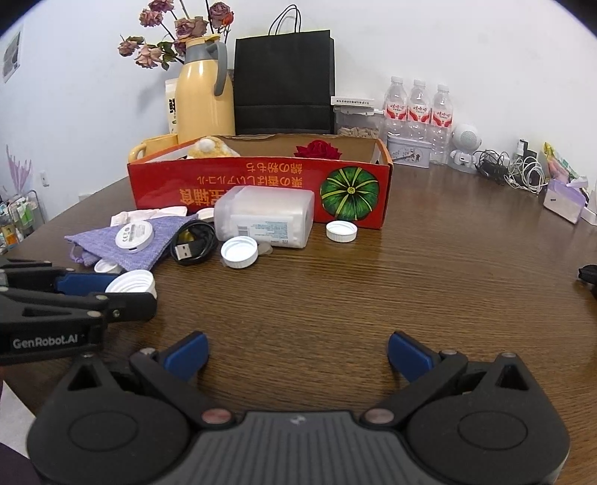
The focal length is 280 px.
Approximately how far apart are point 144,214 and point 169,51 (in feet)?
1.92

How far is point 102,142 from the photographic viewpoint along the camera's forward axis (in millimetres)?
851

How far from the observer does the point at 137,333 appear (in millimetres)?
160

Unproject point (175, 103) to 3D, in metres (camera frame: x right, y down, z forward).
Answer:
(-0.282, -0.380, 0.506)

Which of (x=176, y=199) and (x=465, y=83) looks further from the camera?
(x=465, y=83)

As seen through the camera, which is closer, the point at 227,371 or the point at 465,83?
the point at 227,371

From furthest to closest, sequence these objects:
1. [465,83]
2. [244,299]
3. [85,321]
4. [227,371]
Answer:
[465,83] → [244,299] → [227,371] → [85,321]

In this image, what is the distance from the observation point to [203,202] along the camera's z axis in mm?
305

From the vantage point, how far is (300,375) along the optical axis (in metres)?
0.14

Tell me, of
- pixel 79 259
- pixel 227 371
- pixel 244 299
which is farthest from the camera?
pixel 79 259

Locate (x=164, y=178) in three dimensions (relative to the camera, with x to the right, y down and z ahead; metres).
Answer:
(-0.163, -0.110, 0.295)

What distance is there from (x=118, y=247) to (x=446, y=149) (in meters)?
0.75

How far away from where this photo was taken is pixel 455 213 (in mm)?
339

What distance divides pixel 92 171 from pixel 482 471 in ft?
4.63

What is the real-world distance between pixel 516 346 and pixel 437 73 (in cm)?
73.0

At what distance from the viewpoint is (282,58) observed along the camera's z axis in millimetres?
527

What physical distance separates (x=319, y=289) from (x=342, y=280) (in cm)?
2.1

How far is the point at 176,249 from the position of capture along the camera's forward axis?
0.22m

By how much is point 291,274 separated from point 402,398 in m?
0.16

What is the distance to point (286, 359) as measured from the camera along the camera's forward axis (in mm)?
149

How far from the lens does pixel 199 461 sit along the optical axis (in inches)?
1.60

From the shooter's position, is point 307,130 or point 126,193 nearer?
point 126,193

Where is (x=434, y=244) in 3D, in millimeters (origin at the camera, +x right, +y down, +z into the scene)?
(138, -26, 261)
